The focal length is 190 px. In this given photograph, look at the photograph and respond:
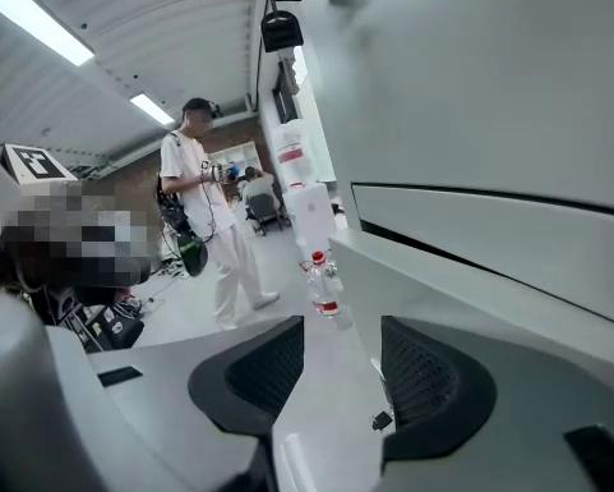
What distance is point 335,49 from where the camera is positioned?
73 mm

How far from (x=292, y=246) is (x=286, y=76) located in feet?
7.559

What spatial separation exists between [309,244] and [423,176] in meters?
1.366

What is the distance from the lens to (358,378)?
0.862 metres

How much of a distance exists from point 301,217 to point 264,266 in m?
1.121

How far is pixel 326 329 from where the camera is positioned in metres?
1.227

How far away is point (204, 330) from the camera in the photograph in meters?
1.640

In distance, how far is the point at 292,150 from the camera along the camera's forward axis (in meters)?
1.236

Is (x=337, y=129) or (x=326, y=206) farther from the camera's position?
(x=326, y=206)

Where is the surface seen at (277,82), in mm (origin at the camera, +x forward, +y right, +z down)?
(2483, -585, -2567)

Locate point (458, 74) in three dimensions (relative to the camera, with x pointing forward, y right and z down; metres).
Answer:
(0.029, 0.039, -0.045)

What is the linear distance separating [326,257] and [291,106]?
2346 millimetres

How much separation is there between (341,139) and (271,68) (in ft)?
10.403

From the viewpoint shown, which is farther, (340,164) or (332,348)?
(332,348)

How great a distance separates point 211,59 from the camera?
1.745 metres

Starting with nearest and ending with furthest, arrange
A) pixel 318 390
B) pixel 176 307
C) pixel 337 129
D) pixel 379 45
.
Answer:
pixel 379 45
pixel 337 129
pixel 318 390
pixel 176 307

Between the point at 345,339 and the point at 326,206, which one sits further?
the point at 326,206

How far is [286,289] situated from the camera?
1.756 metres

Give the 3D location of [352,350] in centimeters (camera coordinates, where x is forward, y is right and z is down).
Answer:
(101.0, 23.6, 59.1)

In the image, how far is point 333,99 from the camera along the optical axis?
0.101 m

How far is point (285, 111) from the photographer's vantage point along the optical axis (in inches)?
106.08

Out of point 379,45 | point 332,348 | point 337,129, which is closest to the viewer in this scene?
point 379,45

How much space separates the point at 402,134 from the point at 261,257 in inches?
101.21
